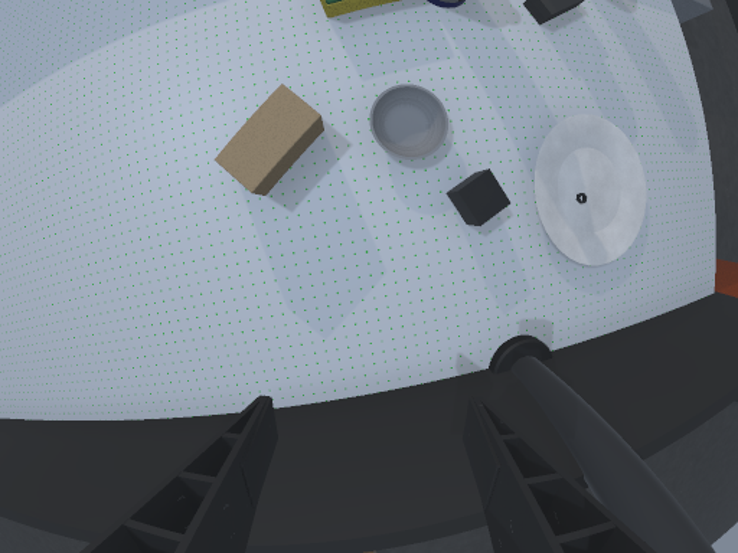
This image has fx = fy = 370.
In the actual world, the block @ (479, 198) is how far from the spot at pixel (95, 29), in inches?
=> About 22.1 inches.
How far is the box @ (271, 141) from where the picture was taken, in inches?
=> About 12.5 inches.
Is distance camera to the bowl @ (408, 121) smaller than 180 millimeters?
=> Nope.
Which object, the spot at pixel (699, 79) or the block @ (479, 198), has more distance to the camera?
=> The spot at pixel (699, 79).
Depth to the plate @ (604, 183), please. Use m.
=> About 0.412 meters.
